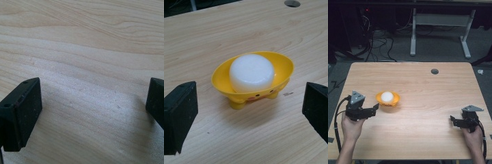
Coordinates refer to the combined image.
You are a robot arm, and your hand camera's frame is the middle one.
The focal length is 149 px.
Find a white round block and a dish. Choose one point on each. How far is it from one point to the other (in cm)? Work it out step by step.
White round block: at (251, 72), depth ≈ 20.6 cm
Dish: at (282, 70), depth ≈ 23.9 cm
Offset across the image ≈ 5.3 cm
Depth offset = 23.9 − 20.6 = 3.3 cm
Distance = √(offset across the image² + depth offset²) = √(5.3² + 3.3²) = 6.2 cm
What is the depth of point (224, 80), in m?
0.23
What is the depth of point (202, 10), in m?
0.43
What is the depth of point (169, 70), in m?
0.29
